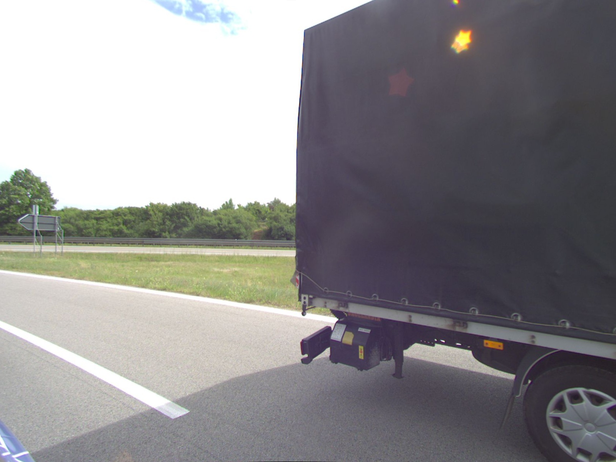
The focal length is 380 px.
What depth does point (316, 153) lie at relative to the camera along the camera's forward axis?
10.8 ft

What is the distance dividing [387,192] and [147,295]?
801cm

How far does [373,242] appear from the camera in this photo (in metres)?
2.91

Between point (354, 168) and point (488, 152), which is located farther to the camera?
point (354, 168)

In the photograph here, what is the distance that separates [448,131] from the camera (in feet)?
8.33

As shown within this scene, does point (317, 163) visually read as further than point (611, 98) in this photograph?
Yes

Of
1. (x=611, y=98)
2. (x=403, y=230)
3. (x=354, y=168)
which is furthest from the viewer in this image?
(x=354, y=168)

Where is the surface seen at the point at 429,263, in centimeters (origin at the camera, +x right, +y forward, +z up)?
(82, 264, -22)

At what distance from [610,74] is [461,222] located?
1050 millimetres

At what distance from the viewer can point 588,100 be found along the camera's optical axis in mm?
2114

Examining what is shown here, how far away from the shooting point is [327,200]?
3156mm

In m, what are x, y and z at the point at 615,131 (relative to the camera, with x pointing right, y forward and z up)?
(1.59, 2.05, 0.50)

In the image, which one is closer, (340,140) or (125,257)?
(340,140)

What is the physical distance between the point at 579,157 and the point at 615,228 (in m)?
0.40

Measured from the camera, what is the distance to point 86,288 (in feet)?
34.5

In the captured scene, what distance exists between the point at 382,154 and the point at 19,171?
81.0 meters

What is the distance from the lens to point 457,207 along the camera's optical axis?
2.53 meters

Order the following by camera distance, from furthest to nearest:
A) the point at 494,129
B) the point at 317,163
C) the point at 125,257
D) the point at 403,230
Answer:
the point at 125,257 → the point at 317,163 → the point at 403,230 → the point at 494,129

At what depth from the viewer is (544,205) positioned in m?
2.28

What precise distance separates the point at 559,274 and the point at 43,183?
82177mm

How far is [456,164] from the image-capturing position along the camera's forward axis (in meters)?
2.52

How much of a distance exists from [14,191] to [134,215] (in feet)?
66.3

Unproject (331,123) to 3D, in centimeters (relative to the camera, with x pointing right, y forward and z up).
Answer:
(19, 315, 86)
